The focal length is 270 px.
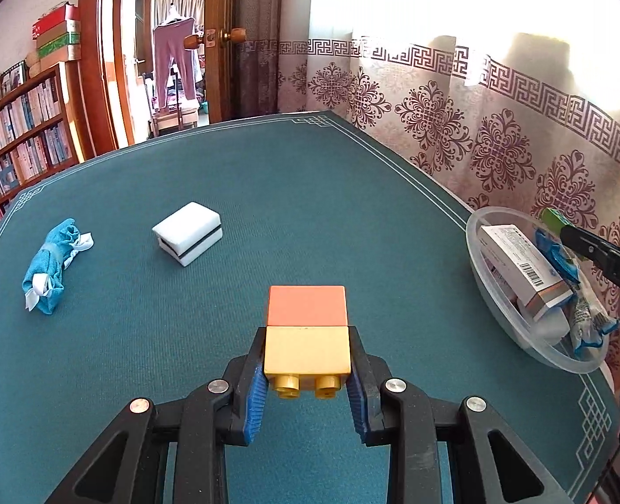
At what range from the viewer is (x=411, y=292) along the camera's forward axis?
8.66 inches

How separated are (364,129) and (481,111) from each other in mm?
260

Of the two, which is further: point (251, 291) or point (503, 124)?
point (503, 124)

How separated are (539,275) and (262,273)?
0.245m

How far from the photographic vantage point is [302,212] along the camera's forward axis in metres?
0.290

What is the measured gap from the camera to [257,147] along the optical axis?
41.3cm

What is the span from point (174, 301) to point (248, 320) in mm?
66

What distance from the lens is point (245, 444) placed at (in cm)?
6.3

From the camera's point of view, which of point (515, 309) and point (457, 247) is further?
point (457, 247)

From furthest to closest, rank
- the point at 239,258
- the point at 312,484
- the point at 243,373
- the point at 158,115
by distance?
the point at 158,115 > the point at 239,258 > the point at 312,484 > the point at 243,373

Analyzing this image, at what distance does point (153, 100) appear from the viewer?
2322 mm

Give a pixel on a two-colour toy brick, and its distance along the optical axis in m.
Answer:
(306, 333), 0.098 m

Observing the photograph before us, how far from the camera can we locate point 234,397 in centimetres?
7.4

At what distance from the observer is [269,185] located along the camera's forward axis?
327 mm

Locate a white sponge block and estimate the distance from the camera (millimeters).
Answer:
(188, 239), 214 millimeters

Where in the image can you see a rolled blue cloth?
(51, 272)

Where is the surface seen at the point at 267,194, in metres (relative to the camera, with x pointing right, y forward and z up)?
(-0.050, 0.313, 0.068)

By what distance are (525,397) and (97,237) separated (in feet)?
1.503

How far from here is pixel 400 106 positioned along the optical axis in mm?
459

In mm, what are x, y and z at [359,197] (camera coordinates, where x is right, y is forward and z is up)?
(60, 321, 67)
